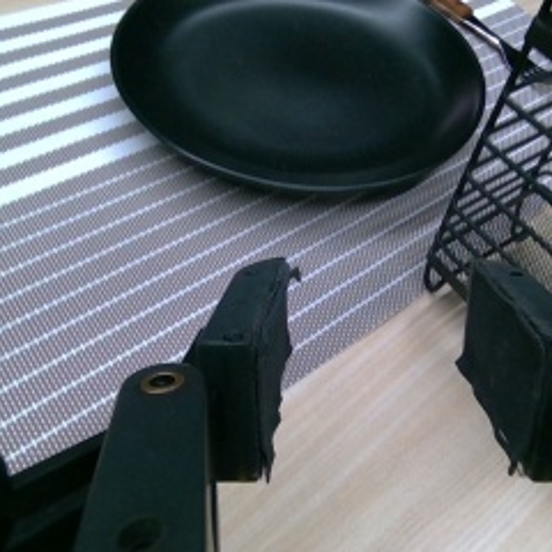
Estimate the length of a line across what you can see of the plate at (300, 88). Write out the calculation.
True size ≈ 19.5 cm
Opposite edges: (123, 96), (484, 96)
Size in pixels = 484 - 123 = 361 px
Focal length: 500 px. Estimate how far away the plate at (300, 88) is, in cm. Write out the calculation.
Depth = focal length * true size / size in pixels = 500 * 19.5 / 361 = 27.0 cm
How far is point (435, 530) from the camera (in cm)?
18.4
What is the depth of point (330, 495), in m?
0.186
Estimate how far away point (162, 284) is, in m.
0.222
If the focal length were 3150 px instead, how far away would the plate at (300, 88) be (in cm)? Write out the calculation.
Depth = focal length * true size / size in pixels = 3150 * 19.5 / 361 = 170.2 cm
